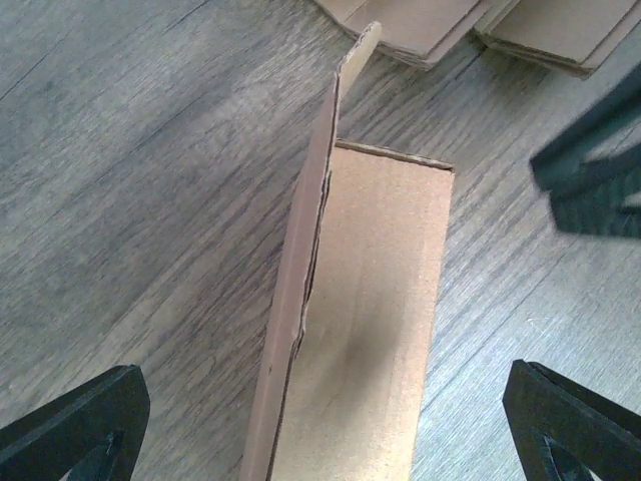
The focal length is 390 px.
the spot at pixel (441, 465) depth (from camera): 0.222 meters.
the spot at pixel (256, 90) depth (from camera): 0.234 meters.
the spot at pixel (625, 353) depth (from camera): 0.235 meters.
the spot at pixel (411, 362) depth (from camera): 0.132 meters.
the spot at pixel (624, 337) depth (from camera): 0.236 meters.
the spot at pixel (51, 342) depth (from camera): 0.214 meters.
